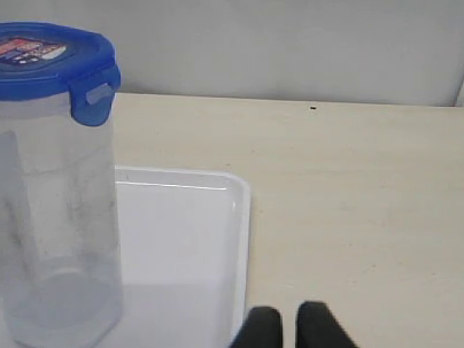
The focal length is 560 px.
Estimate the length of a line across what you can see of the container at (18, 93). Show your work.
Physical size ≈ 18.1 cm
Edge pixels: (16, 23), (19, 342)
Size in the image = √((19 − 16)² + (342 − 23)²) = 319 px
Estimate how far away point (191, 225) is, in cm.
47.4
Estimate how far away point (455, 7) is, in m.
0.614
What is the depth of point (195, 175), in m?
0.525
